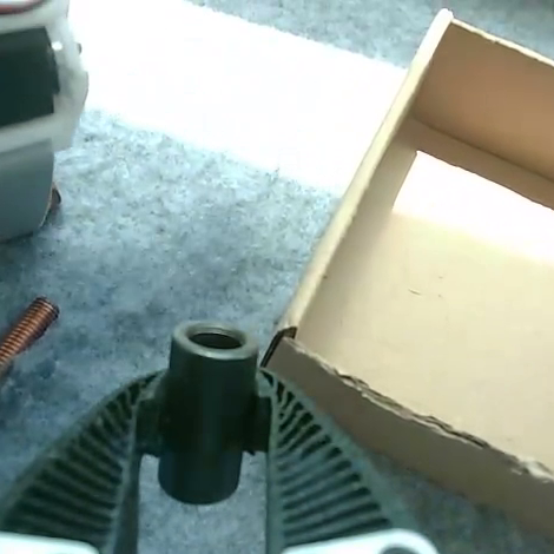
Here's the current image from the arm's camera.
Query: To pick up the sleeve, how wide is it across?
Result: roughly 0.8 inches
Query: Looking at this picture, how long is the sleeve?
Result: roughly 1.5 inches
Query: Hey, which is nearer the camera, the cardboard box or the sleeve?
Result: the sleeve
